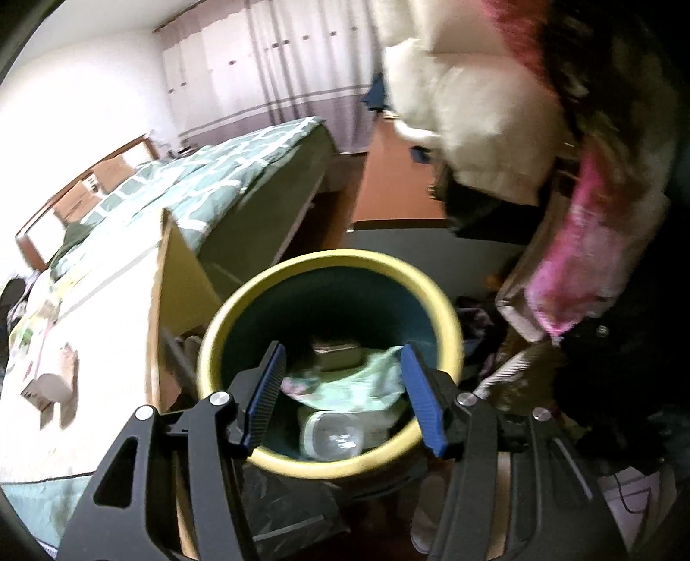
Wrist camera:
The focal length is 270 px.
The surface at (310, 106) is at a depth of 238.4 centimetres.
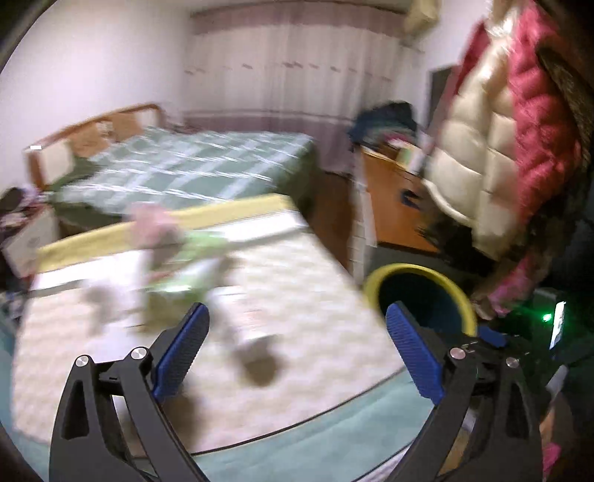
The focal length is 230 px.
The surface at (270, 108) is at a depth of 268.0 centimetres.
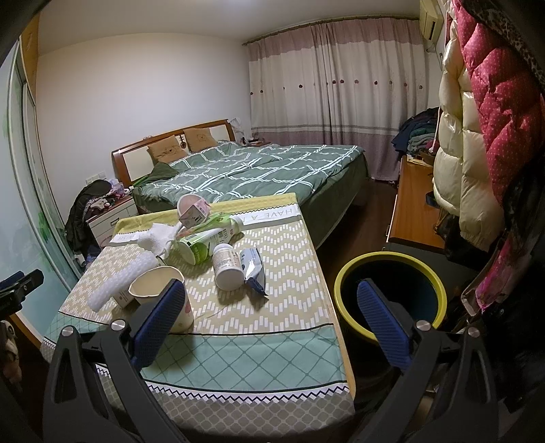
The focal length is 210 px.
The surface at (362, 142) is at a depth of 262.9 centimetres.
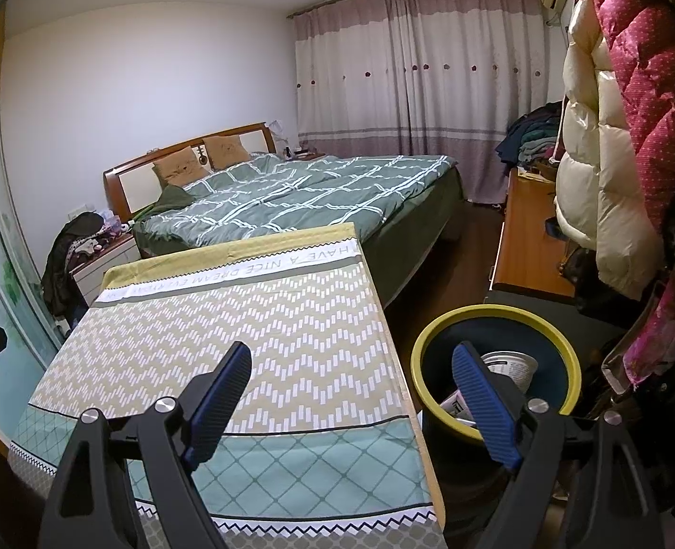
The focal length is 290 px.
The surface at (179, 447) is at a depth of 5.9 centimetres.
